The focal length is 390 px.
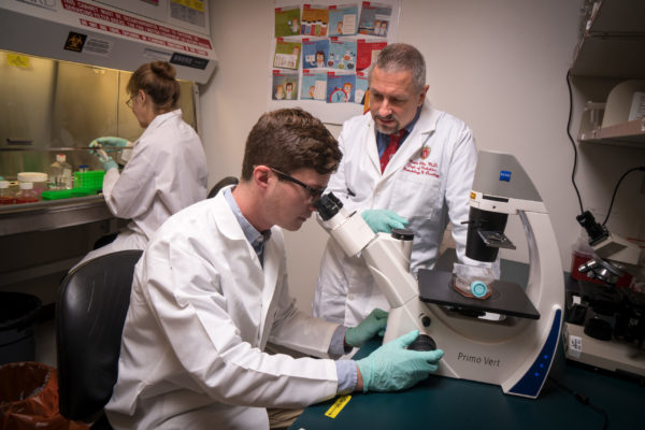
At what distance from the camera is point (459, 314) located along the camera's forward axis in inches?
38.7

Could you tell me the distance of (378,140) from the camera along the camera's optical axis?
1.74 meters

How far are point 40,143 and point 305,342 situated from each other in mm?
2347

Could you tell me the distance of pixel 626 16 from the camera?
1.10 meters

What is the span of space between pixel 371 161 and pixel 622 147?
138 cm

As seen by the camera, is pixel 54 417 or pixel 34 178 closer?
pixel 54 417

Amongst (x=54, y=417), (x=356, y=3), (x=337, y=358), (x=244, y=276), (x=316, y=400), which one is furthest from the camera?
(x=356, y=3)

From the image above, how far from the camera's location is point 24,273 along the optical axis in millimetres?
2367

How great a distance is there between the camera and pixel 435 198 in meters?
1.62

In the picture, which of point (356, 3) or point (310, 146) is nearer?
point (310, 146)

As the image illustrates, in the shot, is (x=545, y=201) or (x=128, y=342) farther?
(x=545, y=201)

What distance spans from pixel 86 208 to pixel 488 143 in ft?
7.93

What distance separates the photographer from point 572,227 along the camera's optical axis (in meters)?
2.16

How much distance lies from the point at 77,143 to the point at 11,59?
2.01 ft

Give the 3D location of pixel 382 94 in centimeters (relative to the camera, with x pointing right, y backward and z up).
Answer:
(23, -151, 47)

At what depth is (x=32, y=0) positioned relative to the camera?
2.04 metres

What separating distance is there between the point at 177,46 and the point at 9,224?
1589mm

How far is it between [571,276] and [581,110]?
883 mm

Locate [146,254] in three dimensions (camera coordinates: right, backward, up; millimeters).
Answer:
(-419, -933, -94)

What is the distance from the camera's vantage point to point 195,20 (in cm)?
294

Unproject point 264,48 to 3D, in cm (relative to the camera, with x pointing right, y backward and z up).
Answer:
(-43, -290, 123)

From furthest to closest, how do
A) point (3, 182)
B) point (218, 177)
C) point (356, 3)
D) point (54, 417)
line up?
point (218, 177)
point (356, 3)
point (3, 182)
point (54, 417)

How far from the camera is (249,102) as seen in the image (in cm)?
304
